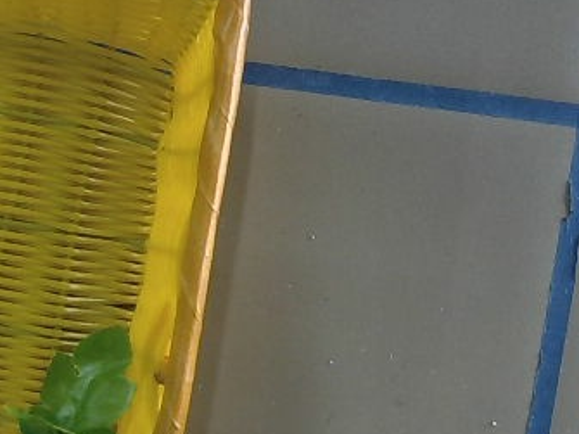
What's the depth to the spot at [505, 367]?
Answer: 13.9 in.
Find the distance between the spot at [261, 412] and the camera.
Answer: 14.2 in.
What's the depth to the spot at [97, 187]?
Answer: 14.3 in.
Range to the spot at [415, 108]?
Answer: 14.0 in.
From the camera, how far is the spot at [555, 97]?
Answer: 13.7 in.
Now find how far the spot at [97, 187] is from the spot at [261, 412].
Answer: 5.0 in.
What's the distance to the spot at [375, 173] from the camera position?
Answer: 14.0 in.
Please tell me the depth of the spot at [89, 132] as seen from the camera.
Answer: 14.2 in.
